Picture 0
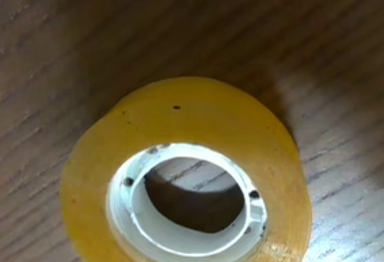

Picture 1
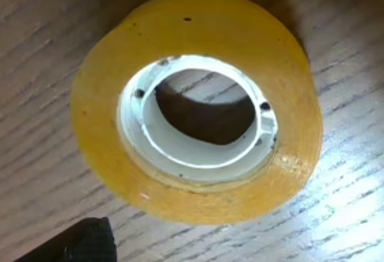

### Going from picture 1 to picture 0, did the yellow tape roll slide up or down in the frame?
Down

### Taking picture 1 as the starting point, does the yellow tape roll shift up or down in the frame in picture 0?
Down

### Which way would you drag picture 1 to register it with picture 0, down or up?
Down

